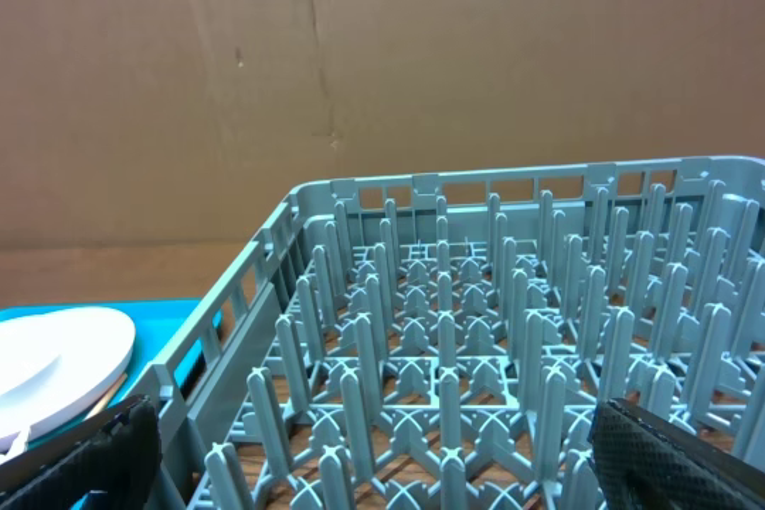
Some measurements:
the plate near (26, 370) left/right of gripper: left
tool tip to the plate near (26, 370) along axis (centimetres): 20.5
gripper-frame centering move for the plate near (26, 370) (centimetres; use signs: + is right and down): -26.8, 15.5
